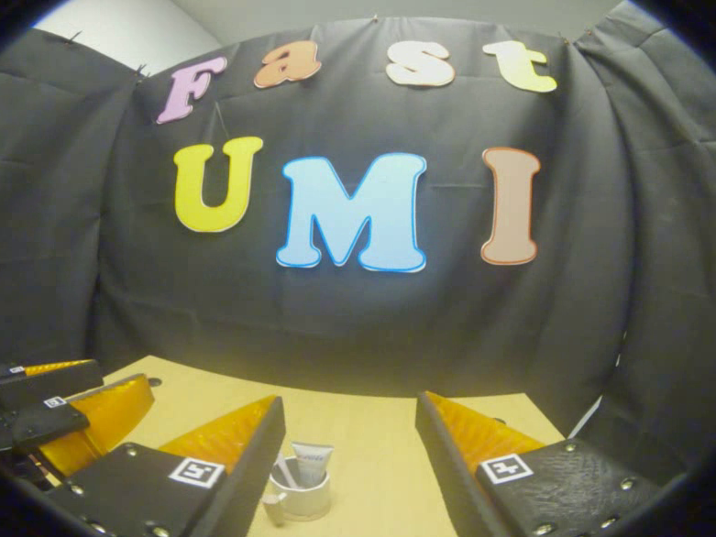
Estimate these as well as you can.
1. what is distance of the spot at (173, 94) to the camera
Close to 77.1 cm.
2. distance camera the spot at (236, 100)
Roughly 73.2 cm from the viewpoint.
3. How much distance separates the camera from the spot at (530, 362)?
The spot at (530, 362) sits about 67.1 cm away.
4. Tell me whether the spot at (453, 367) is closer to the camera than the spot at (237, 418). Answer yes or no.
No
5. what's the real distance the spot at (453, 367) to the spot at (530, 362)
That's roughly 22.6 cm.
